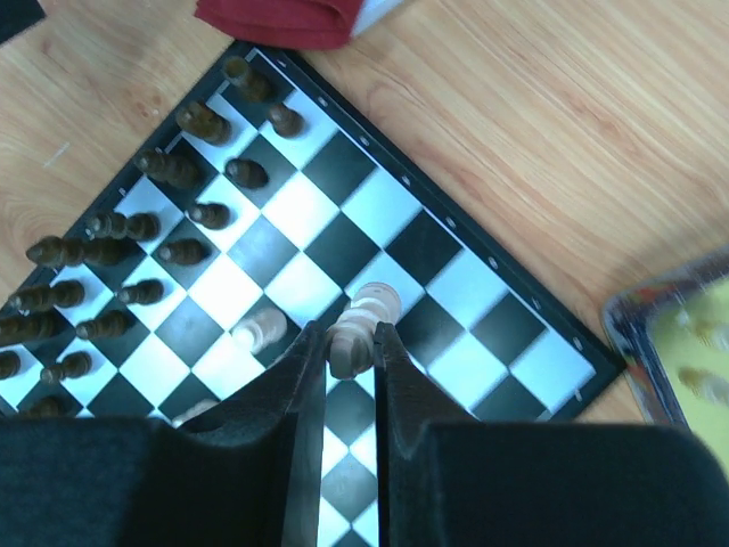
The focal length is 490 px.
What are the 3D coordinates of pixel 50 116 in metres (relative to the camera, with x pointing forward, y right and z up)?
(0.302, -0.193, 0.097)

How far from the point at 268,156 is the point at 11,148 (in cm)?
17.0

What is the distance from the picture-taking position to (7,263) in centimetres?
31.0

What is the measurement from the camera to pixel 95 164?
301 millimetres

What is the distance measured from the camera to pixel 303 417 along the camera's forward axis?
82 millimetres

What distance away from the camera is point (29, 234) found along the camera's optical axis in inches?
12.09

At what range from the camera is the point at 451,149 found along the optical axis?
279 millimetres

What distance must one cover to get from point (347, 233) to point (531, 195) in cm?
10.6

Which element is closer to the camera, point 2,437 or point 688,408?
point 2,437

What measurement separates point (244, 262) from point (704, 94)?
0.893 feet

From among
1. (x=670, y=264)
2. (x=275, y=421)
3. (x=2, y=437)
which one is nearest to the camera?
(x=2, y=437)

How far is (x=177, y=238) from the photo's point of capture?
28.0cm

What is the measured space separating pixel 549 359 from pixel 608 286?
56mm

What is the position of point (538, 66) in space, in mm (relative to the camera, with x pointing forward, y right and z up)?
(272, 98, 117)

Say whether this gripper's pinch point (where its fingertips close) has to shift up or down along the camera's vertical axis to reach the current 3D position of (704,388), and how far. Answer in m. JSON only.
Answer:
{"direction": "down", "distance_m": 0.045}

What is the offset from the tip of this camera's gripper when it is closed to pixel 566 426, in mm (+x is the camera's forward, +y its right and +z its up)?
(-116, 17, 8)

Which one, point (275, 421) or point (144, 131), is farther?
point (144, 131)

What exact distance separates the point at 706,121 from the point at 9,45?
1.358ft

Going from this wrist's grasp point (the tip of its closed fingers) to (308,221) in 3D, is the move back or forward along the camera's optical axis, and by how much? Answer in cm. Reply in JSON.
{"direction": "forward", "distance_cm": 12.3}

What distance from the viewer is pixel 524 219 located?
277 mm

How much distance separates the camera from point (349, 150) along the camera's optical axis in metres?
0.27

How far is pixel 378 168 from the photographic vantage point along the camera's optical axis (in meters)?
0.27

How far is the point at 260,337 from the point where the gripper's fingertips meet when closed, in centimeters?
11.5

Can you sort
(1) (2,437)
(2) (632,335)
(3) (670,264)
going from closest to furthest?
(1) (2,437) → (2) (632,335) → (3) (670,264)

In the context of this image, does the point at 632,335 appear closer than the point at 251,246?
Yes

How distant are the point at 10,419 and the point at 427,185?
24.7 centimetres

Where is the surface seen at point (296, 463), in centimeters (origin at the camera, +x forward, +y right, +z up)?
(7.4, -1.0, -2.9)
